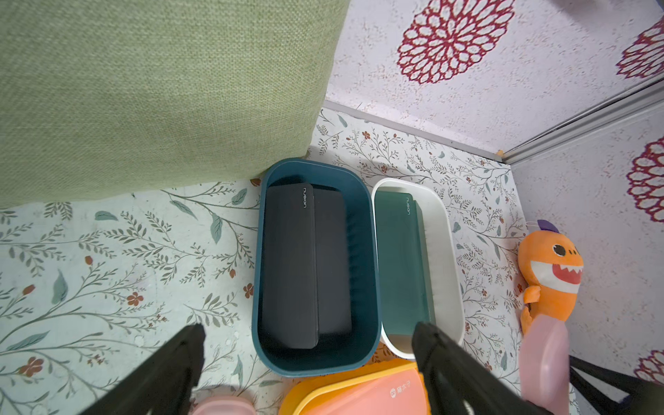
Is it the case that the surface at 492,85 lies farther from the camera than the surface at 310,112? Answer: Yes.
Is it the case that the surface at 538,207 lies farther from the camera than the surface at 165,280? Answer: Yes.
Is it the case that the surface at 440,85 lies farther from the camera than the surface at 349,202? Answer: Yes.
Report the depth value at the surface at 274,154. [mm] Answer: 268 mm.
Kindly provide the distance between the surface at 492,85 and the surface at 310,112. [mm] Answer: 449 mm.
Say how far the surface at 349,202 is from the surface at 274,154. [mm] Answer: 159 mm.
